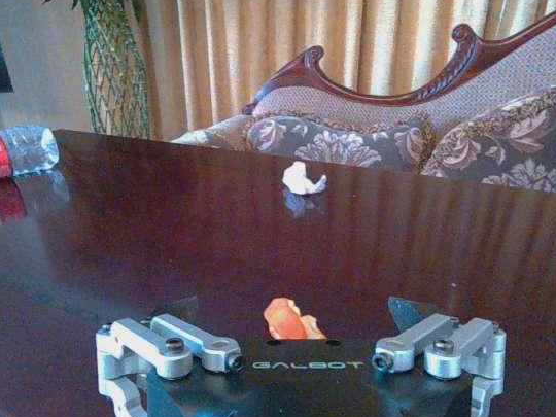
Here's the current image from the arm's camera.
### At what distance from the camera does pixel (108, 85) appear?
About 2.122 m

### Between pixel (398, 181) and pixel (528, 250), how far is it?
About 0.174 m

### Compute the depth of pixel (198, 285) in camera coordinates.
About 0.311 m

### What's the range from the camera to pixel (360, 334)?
About 0.259 m

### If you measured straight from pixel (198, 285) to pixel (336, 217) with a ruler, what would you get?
About 0.162 m

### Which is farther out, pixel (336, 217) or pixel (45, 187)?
Pixel (45, 187)

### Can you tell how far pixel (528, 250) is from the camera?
About 0.344 m

